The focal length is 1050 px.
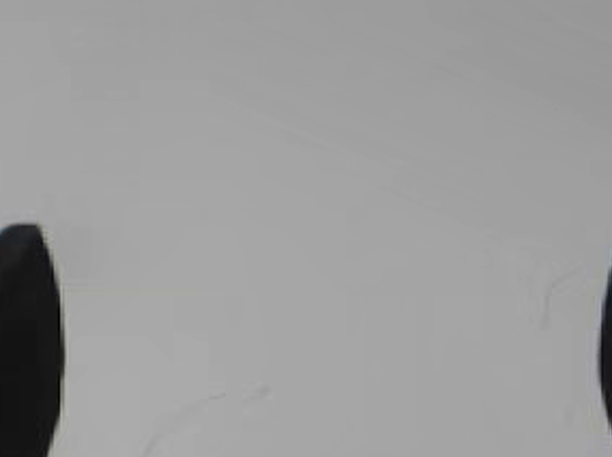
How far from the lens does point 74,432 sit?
0.331 meters

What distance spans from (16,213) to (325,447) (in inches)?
5.21

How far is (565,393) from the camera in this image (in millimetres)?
336

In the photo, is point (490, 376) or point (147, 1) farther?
point (147, 1)

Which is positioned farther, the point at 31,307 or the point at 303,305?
the point at 303,305

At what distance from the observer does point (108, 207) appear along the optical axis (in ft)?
1.211

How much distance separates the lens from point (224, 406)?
0.334m

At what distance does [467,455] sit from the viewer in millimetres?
326

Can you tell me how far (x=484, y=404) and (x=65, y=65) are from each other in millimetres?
198

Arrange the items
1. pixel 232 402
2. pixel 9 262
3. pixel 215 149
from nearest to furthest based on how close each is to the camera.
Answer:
1. pixel 9 262
2. pixel 232 402
3. pixel 215 149

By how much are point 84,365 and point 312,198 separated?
0.093m

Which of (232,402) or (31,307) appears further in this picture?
(232,402)

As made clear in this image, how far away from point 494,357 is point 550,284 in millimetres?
33

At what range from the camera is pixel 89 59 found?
40.1 centimetres

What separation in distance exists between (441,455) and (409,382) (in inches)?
0.94

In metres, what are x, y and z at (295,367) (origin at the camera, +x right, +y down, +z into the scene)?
(-0.003, 0.043, 0.340)

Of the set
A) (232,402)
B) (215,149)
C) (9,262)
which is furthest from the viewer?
(215,149)

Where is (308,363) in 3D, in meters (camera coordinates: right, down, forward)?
(0.001, 0.042, 0.341)

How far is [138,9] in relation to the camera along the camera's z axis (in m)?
0.413

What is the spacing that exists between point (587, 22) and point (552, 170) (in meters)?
0.074

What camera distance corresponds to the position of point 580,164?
0.377 metres

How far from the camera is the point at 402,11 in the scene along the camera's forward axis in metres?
0.413

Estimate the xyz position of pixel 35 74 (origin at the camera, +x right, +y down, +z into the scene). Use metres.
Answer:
(-0.102, -0.058, 0.398)
